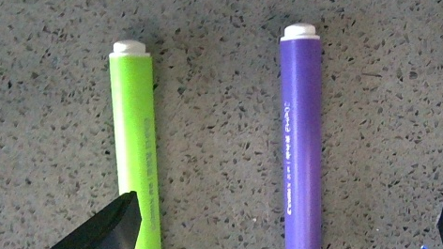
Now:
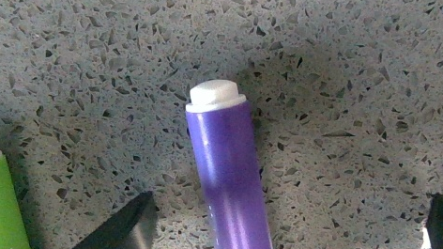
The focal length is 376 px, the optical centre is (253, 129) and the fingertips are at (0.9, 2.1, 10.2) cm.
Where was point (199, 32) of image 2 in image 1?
out of view
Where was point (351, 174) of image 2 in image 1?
[376, 102]
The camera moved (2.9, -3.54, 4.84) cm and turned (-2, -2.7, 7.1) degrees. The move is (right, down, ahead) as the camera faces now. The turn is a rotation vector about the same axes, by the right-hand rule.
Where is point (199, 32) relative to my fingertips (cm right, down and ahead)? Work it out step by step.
In image 1: out of view, so can't triangulate
Estimated depth ~ 9.7 cm
Right of the camera = (x - centre x) * depth / focal length = (199 - 253) * 9.7 / 376 = -1.4 cm
Down from the camera = (y - centre y) * depth / focal length = (32 - 129) * 9.7 / 376 = -2.5 cm
Offset = (right, down, depth) - fingertips = (-1.4, -2.5, 9.7) - (0.9, 2.1, 10.2) = (-2.3, -4.6, -0.5) cm
Would the fingertips close on that exact spot? no
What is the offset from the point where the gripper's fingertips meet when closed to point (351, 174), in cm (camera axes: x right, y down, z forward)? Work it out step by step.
In image 1: (376, 102)
Lens distortion: small
Without the rotation = (376, 102) rotated by (2, 2.7, -7.1) degrees = (391, 72)
Parallax in y = 72 - 174 = -102 px
Pixels from centre = 72 - 129 = -57 px
Depth = (focal length * move down - pixels from centre * move ahead) / parallax = (376 * (-3.54) - (-57) * 4.84) / (-102) = (-1331.04 - (-275.88)) / (-102) = -1055.16 / (-102) = 10.3 cm
Right of the camera = (x - centre x) * depth / focal length = (351 - 253) * 10.3 / 376 = 2.7 cm
Down from the camera = (y - centre y) * depth / focal length = (174 - 129) * 10.3 / 376 = 1.2 cm
Offset = (right, down, depth) - fingertips = (2.7, 1.2, 10.3) - (0.9, 2.1, 10.2) = (1.8, -0.9, 0.1) cm
Would the fingertips close on that exact spot? maybe
